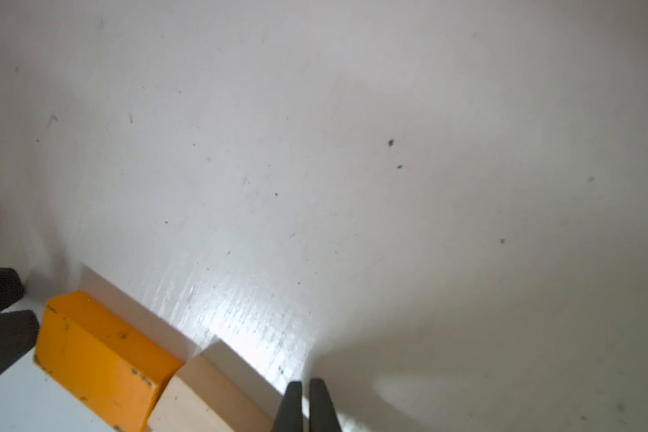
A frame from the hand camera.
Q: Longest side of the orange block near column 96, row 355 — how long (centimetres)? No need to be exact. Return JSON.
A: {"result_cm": 6}
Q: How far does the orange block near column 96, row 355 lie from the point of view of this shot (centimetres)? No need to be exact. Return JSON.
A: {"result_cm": 11}
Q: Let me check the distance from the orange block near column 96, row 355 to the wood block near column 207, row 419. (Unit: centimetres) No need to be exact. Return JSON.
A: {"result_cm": 5}
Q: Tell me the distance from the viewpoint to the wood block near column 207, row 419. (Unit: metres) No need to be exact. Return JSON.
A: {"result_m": 0.10}
